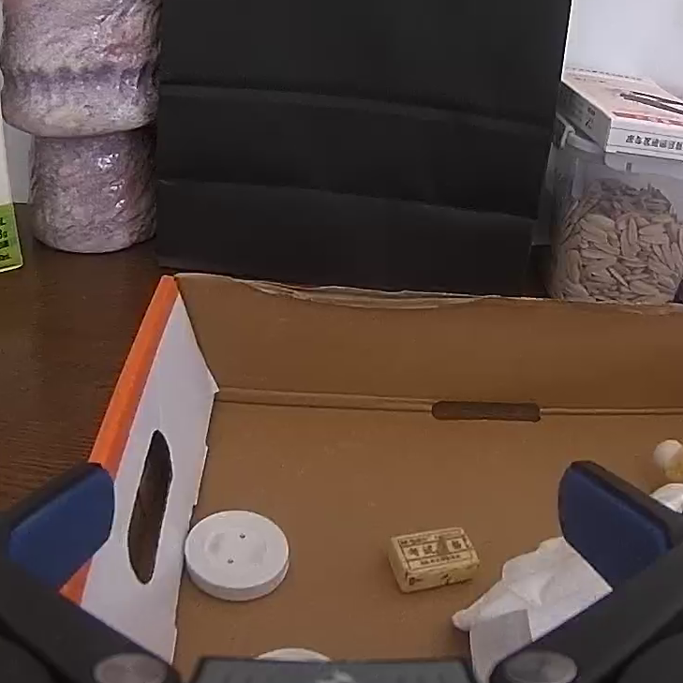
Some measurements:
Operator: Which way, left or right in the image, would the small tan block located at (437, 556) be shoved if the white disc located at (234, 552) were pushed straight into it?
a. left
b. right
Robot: b
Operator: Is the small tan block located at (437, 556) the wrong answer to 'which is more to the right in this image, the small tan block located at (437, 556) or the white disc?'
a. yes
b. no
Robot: b
